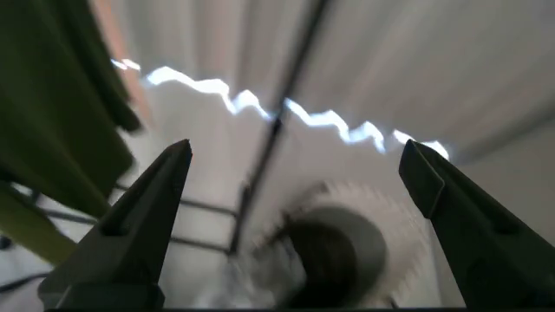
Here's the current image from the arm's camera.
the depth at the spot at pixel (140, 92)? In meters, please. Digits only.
1.25
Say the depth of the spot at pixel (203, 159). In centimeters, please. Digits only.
118
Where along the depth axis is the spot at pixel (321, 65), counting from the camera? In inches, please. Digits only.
44
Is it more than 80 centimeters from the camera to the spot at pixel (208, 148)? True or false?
true
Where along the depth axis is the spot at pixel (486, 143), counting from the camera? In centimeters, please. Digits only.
119
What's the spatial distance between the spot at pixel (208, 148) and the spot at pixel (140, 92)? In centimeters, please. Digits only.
41
